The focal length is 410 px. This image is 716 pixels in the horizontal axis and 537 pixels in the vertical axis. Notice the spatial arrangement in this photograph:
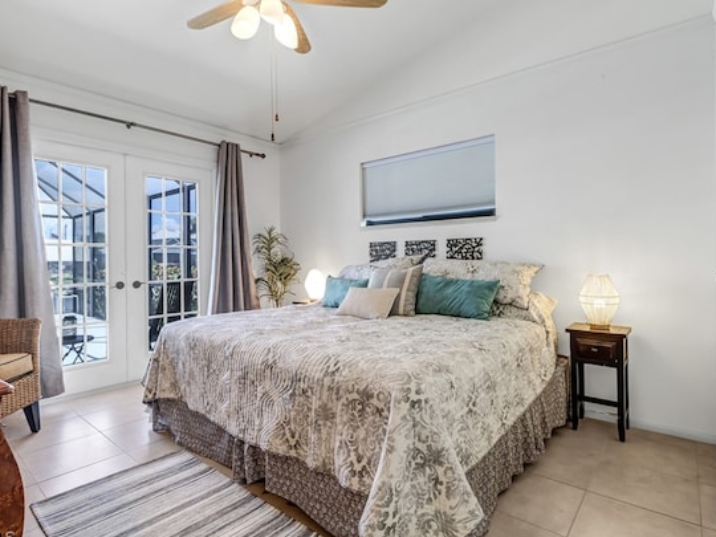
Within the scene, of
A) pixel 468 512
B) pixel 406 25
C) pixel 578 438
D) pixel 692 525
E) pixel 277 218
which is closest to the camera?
pixel 468 512

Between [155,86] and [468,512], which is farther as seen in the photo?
[155,86]

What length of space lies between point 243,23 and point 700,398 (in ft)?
11.4

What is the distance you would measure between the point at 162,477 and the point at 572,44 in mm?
3763

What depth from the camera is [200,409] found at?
227cm

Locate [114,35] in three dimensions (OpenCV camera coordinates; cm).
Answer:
(-175, -168, 295)

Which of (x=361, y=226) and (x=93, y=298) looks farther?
(x=361, y=226)

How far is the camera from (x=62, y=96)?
10.8 feet

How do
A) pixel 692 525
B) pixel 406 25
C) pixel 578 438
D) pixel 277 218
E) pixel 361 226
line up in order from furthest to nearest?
1. pixel 277 218
2. pixel 361 226
3. pixel 406 25
4. pixel 578 438
5. pixel 692 525

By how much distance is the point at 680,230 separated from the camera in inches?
103

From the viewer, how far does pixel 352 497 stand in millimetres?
1567

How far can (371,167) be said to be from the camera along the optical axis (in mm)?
4220

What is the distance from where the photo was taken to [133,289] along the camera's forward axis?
3.76 meters

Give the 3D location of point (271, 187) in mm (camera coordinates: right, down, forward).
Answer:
(-1048, -973, 4973)

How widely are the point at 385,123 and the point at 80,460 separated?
3565 millimetres

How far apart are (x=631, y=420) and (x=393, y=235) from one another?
2326mm

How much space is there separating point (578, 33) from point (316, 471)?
324 centimetres

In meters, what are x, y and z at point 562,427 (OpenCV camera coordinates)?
(1.36, 1.06, 2.79)

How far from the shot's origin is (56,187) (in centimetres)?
332

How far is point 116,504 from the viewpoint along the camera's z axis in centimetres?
188

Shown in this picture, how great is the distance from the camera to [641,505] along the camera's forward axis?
1.90 meters

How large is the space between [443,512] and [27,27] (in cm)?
373
